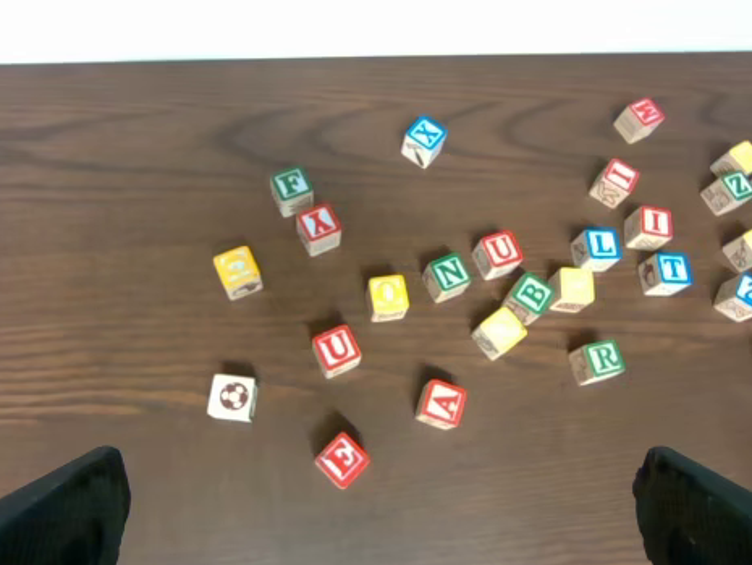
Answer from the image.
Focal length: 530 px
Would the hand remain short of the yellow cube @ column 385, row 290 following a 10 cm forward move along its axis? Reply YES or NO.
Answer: YES
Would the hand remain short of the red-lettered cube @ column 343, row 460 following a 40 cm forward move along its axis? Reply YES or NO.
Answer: NO
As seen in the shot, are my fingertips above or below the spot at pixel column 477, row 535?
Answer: In the shot, the fingertips are above the spot at pixel column 477, row 535.
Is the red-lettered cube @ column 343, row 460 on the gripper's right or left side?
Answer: I'd say left.
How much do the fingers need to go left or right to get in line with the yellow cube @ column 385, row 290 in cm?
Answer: That's 0.7 cm right.
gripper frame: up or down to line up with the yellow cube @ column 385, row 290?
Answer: In the tool frame, the vertical direction toward the yellow cube @ column 385, row 290 is down.
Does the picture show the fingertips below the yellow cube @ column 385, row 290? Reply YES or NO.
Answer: YES.
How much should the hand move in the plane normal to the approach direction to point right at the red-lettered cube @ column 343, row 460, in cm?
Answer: It's 2.5 cm left and 21.0 cm down in the gripper's frame.
